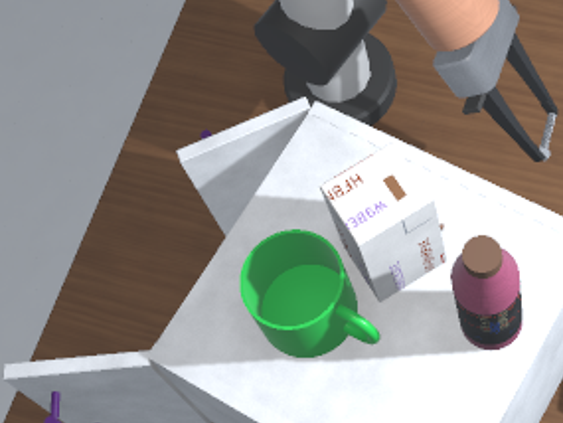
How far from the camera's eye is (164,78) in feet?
4.892

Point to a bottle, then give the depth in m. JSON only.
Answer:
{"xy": [486, 293], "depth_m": 0.936}

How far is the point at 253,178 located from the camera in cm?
125.4

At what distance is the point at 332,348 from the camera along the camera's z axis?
1069 millimetres

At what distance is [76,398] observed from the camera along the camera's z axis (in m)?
1.185

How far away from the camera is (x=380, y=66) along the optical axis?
139.8cm

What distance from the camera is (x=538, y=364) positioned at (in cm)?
106.7

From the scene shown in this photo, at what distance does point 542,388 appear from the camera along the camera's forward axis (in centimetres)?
115.2
